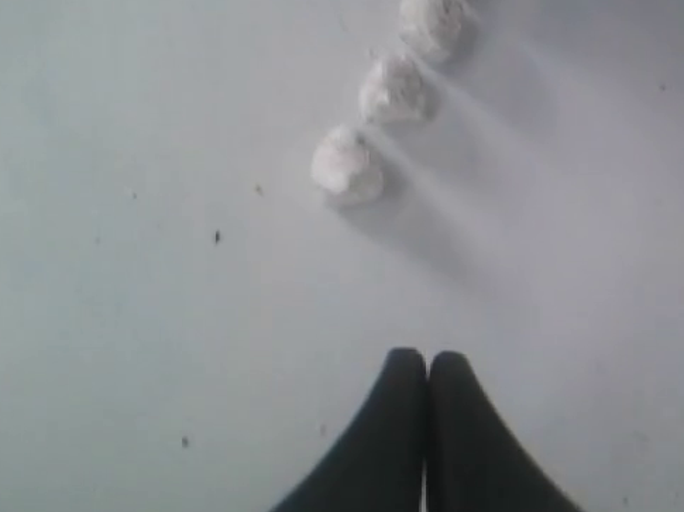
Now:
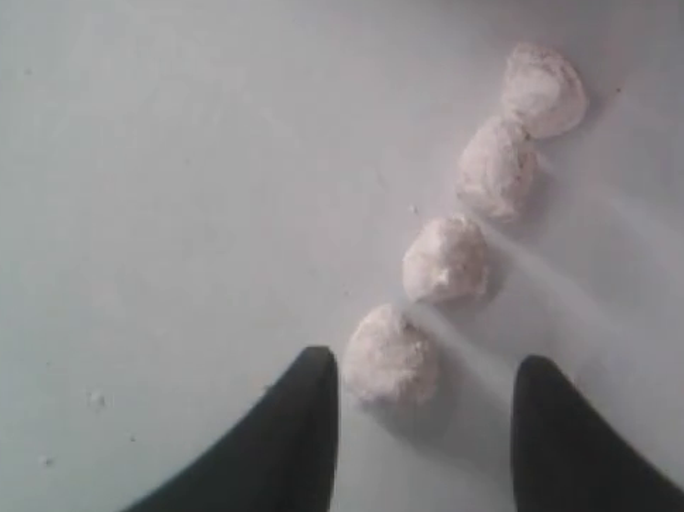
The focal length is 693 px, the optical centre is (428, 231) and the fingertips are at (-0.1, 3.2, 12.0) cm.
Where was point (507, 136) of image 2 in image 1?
out of view
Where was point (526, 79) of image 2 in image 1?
out of view
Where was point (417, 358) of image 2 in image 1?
[366, 164]
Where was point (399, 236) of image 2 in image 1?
[355, 71]
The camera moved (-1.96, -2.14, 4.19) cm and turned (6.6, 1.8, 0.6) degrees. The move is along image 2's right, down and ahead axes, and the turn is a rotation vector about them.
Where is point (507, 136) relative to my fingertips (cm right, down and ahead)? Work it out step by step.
In image 1: out of view, so can't triangulate
Depth ≈ 14.0 cm
Right of the camera = (x - centre x) × depth / focal length = (507 - 428) × 14.0 / 693 = 1.6 cm
Down from the camera = (y - centre y) × depth / focal length = (136 - 231) × 14.0 / 693 = -1.9 cm
Offset = (right, down, depth) - fingertips = (1.6, -1.9, 14.0) - (-0.1, 3.2, 12.0) = (1.7, -5.1, 2.0) cm
Would the fingertips close on that exact spot? no
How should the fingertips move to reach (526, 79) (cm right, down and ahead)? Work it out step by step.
In image 1: out of view, so can't triangulate
Depth ≈ 14.0 cm
Right of the camera = (x - centre x) × depth / focal length = (526 - 428) × 14.0 / 693 = 2.0 cm
Down from the camera = (y - centre y) × depth / focal length = (79 - 231) × 14.0 / 693 = -3.1 cm
Offset = (right, down, depth) - fingertips = (2.0, -3.1, 14.0) - (-0.1, 3.2, 12.0) = (2.1, -6.3, 2.0) cm
Would the fingertips close on that exact spot? no
